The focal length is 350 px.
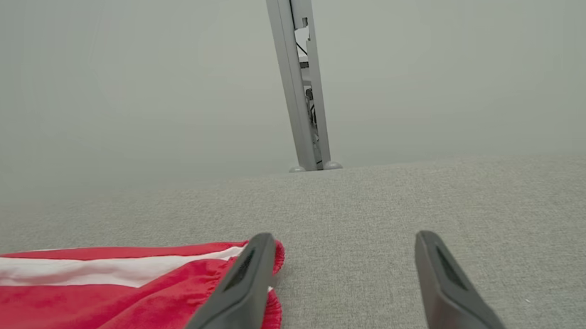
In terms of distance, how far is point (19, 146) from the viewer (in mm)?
789

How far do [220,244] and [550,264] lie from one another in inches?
9.12

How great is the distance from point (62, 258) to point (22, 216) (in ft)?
0.682

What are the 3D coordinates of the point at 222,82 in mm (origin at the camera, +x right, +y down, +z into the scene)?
(-125, -146, 677)

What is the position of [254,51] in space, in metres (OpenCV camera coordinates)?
(-0.063, -0.192, 0.647)

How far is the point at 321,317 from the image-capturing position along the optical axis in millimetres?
206

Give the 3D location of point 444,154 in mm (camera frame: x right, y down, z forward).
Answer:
(299, -22, 678)

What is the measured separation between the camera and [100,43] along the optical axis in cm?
67.8

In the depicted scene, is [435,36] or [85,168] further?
[85,168]

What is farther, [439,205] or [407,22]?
[407,22]

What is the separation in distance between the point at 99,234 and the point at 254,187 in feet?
0.498

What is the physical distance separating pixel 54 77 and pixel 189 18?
28.7cm

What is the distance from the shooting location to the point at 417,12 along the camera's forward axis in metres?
0.585

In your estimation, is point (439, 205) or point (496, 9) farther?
point (496, 9)

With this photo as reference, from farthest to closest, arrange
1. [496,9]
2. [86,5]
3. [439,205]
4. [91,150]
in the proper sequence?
[91,150], [86,5], [496,9], [439,205]

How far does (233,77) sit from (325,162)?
232mm

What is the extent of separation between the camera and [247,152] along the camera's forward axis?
0.730 m

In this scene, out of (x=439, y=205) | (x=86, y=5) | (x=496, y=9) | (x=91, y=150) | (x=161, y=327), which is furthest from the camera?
(x=91, y=150)

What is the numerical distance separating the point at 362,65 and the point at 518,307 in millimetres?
517

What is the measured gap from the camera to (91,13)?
658 millimetres

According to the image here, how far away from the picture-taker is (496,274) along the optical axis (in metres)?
0.214

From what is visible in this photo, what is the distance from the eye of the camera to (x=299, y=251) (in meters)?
0.269

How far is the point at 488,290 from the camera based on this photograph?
202 mm
